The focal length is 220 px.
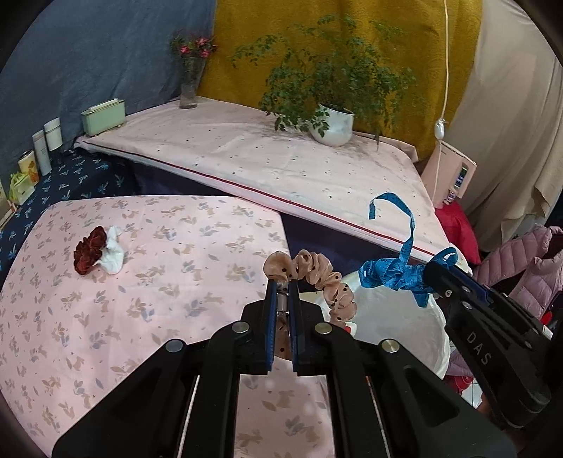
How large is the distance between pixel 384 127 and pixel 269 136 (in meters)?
0.535

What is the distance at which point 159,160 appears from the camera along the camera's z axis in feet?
1.582

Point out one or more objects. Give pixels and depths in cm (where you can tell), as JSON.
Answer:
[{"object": "green box", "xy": [104, 116]}, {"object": "pink floral table cover", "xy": [141, 299], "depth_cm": 25.4}, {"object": "pale pink speckled cloth", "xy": [282, 166], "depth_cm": 54.0}, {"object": "potted plant", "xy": [331, 120], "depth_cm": 65.2}, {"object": "beige dotted scrunchie", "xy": [318, 278], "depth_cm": 13.2}, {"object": "dark red scrunchie", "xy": [88, 250]}]

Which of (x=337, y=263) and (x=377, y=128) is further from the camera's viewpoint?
(x=377, y=128)

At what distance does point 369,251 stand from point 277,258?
59.0 cm

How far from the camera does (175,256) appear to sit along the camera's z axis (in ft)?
1.066

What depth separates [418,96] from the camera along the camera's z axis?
1.644 feet

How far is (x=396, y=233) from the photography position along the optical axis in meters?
0.413

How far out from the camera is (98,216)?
1.134 ft

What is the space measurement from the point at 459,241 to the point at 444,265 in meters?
0.780

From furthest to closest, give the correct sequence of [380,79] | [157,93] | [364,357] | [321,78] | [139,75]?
[157,93], [139,75], [321,78], [380,79], [364,357]

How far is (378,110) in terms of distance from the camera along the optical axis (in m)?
0.557

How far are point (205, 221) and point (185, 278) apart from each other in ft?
0.433

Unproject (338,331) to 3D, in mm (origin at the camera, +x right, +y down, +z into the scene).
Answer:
(21, 39, 73)

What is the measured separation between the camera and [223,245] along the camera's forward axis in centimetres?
36.2

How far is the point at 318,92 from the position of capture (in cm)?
67.5

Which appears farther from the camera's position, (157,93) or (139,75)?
(157,93)

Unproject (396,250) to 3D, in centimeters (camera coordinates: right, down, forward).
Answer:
(24.3, 4.6, 41.3)
